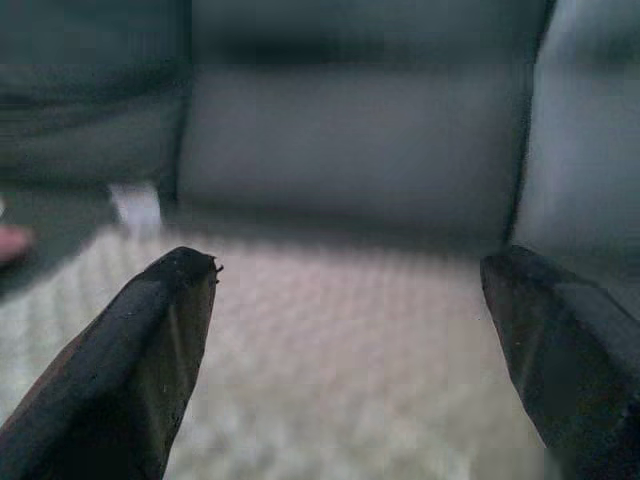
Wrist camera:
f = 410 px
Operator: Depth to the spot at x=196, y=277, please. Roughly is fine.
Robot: 3 inches
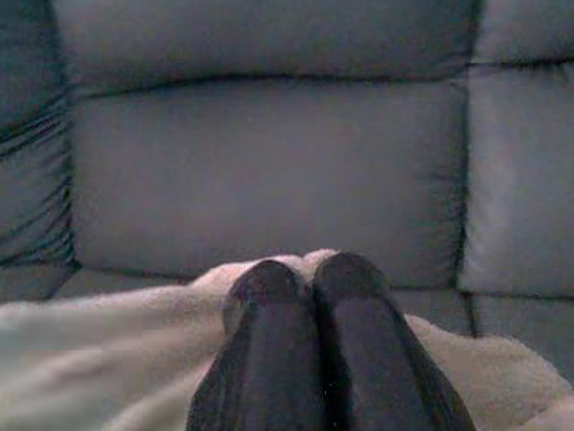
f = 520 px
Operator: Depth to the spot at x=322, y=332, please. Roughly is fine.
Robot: 3 inches
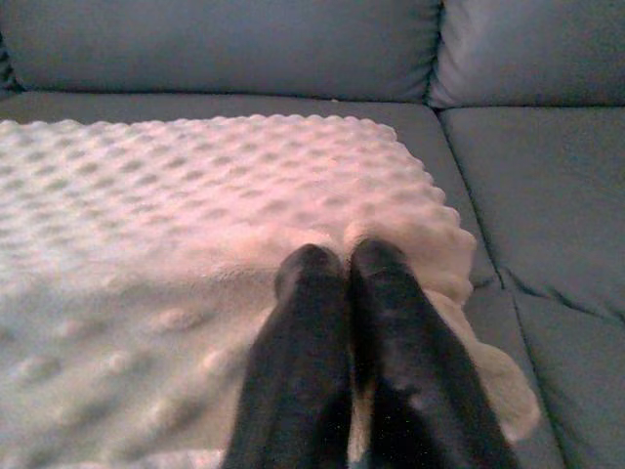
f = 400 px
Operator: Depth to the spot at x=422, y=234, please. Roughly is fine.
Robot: 5 inches
